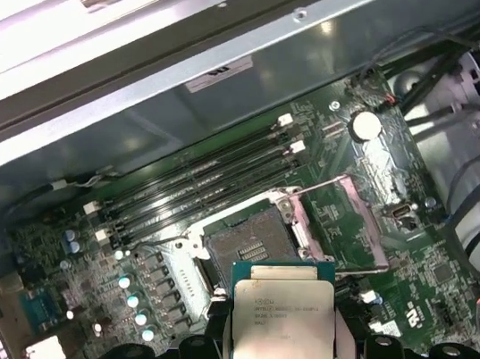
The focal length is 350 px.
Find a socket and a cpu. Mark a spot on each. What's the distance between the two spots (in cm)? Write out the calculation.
Socket: pixel (250, 242), depth ≈ 25.8 cm
Cpu: pixel (283, 322), depth ≈ 14.4 cm
Offset in the image plane ≈ 2.2 cm
Depth offset = 25.8 - 14.4 = 11.4 cm
Straight-line distance = √(offset in the image plane² + depth offset²) = √(2.2² + 11.4²) = 11.6 cm
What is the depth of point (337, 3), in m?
0.114
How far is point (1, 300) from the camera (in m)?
0.232
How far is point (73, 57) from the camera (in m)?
0.282
